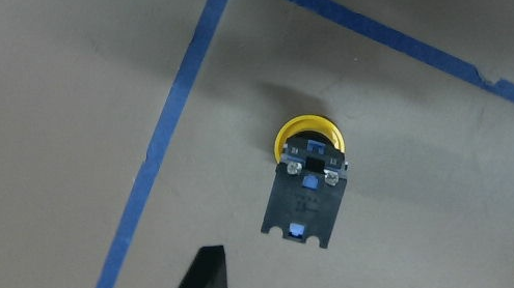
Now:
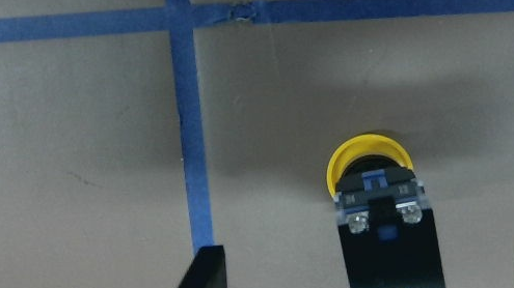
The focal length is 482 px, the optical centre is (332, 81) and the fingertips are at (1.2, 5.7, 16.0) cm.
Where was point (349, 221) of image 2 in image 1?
[288, 163]
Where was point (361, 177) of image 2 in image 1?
[307, 142]
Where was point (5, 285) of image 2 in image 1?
out of view
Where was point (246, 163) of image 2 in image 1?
[224, 94]
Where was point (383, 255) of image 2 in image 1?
[300, 196]
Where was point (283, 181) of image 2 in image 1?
[244, 122]
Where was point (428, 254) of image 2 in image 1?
[330, 210]
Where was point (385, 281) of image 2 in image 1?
[293, 214]
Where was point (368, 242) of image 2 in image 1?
[294, 183]
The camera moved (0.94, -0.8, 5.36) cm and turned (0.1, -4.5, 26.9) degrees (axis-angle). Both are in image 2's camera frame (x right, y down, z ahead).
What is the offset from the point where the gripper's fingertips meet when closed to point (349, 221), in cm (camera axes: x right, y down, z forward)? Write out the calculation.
Match in image 1: (288, 163)
Lens distortion: small
Without the rotation = (288, 163) rotated by (-0.1, 4.5, -26.9) degrees = (367, 166)
Disparity in y = 166 - 221 = -55 px
Pixels from centre = 166 - 81 = 85 px
Depth = (focal length · move down - pixels from centre · move ahead) / disparity = (482 · (-0.8) - 85 · 5.36) / (-55) = (-385.6 - 455.6) / (-55) = -841.2 / (-55) = 15.3 cm
Right of the camera = (x - centre x) · depth / focal length = (349 - 332) · 15.3 / 482 = 0.5 cm
Down from the camera = (y - centre y) · depth / focal length = (221 - 81) · 15.3 / 482 = 4.4 cm
Offset = (right, down, depth) - fingertips = (0.5, 4.4, 15.3) - (1.2, 5.7, 16.0) = (-0.7, -1.3, -0.7) cm
Would the fingertips close on that exact spot? maybe
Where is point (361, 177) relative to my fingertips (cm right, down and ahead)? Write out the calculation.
Match in image 1: (307, 142)
Lens distortion: small
Without the rotation = (307, 142) rotated by (-0.1, 4.5, -26.9) degrees = (374, 139)
Disparity in y = 139 - 177 = -38 px
Pixels from centre = 139 - 81 = 58 px
Depth = (focal length · move down - pixels from centre · move ahead) / disparity = (482 · (-0.8) - 58 · 5.36) / (-38) = (-385.6 - 310.88) / (-38) = -696.48 / (-38) = 18.3 cm
Right of the camera = (x - centre x) · depth / focal length = (361 - 332) · 18.3 / 482 = 1.1 cm
Down from the camera = (y - centre y) · depth / focal length = (177 - 81) · 18.3 / 482 = 3.6 cm
Offset = (right, down, depth) - fingertips = (1.1, 3.6, 18.3) - (1.2, 5.7, 16.0) = (-0.1, -2.1, 2.3) cm
Would the fingertips close on that exact spot? no
